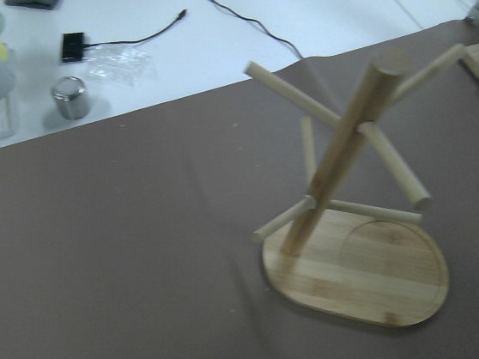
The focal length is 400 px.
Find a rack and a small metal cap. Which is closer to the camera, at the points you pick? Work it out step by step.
Rack: pixel (336, 163), depth ~ 31.6 cm
Small metal cap: pixel (70, 95), depth ~ 67.3 cm
Depths: 31.6 < 67.3
Closer: rack
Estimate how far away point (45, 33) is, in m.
0.811
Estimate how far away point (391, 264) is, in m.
0.470
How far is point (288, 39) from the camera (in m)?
0.823
